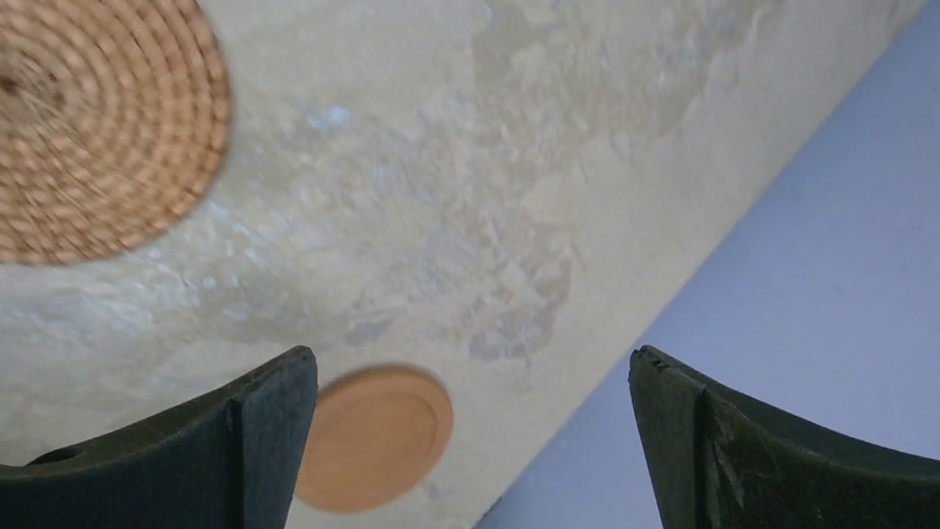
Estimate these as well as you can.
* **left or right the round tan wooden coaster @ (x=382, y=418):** Left
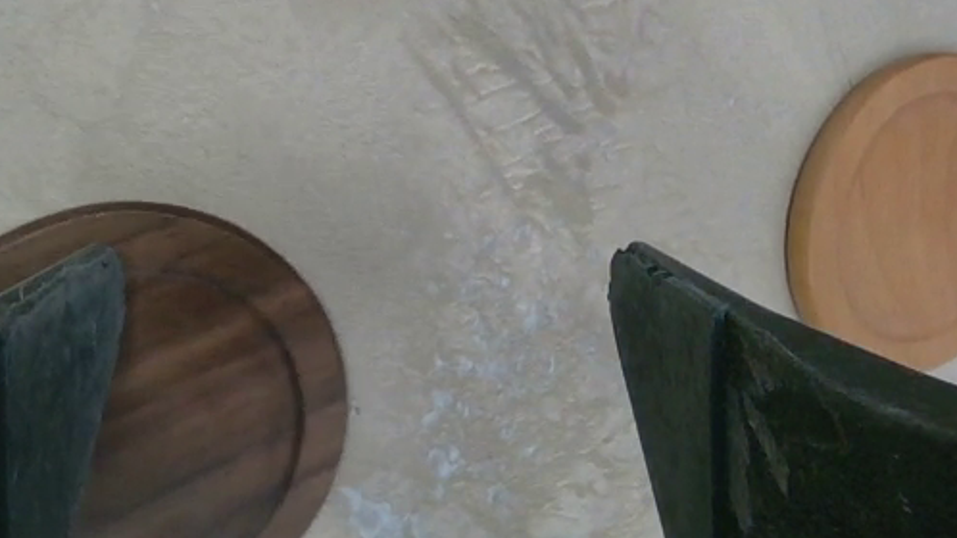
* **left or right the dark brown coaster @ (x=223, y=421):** Left
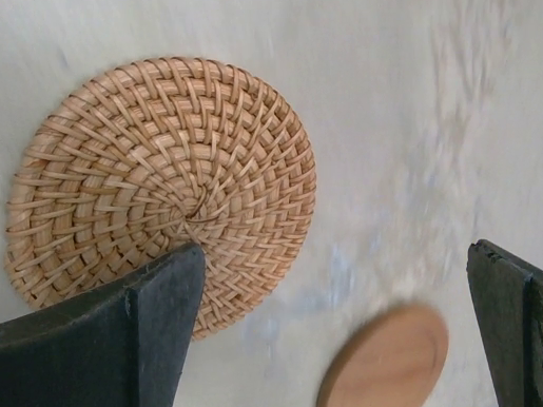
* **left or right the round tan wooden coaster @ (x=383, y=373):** Right
